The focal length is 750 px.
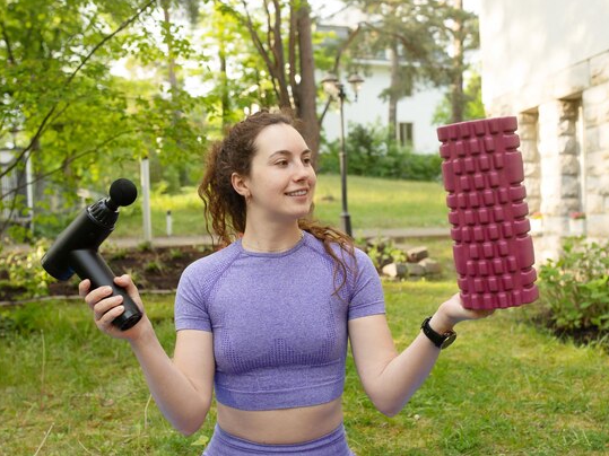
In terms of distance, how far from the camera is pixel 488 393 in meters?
4.45

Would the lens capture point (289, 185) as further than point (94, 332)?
No

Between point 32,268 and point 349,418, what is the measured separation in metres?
5.84

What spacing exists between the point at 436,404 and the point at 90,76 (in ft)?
12.3

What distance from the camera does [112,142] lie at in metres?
6.64

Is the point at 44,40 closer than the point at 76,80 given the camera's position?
No

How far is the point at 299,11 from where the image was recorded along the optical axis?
1022cm

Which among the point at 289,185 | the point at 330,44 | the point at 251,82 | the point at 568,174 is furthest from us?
the point at 330,44

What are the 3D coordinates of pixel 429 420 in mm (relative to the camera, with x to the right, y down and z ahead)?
(682, 1048, 4121)

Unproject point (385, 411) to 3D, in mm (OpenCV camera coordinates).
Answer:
(219, 494, 2034)

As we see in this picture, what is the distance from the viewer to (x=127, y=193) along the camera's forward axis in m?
1.57

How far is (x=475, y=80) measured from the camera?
1523 inches

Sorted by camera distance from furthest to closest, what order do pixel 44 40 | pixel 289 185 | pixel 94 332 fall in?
pixel 44 40, pixel 94 332, pixel 289 185

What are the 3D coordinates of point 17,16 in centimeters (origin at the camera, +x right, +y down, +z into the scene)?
(-266, -196, 693)

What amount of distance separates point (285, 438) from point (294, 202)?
2.07 feet

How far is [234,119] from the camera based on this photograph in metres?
7.46

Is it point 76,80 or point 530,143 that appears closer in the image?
point 76,80

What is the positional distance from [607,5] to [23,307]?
6.29 m

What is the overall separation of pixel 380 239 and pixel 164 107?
17.5 feet

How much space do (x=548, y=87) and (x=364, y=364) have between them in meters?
7.48

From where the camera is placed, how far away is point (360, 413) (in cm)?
424

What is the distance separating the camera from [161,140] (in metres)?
6.68

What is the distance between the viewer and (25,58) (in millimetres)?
6440
